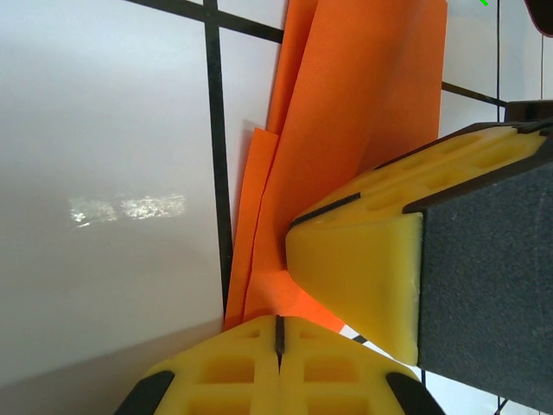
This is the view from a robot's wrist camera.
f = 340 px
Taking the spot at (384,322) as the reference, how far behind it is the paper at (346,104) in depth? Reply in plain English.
36 mm more distance.
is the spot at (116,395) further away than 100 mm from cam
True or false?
false
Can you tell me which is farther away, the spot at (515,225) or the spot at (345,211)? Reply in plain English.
My answer is the spot at (345,211).
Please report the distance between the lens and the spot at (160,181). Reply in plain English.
It's about 76 mm away.
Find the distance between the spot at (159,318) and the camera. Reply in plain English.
76 mm or so.
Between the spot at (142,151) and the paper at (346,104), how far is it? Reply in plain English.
Straight line: 67 mm.
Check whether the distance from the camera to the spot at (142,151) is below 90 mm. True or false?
true
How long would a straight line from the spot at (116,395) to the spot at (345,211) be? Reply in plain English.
It's about 65 mm.
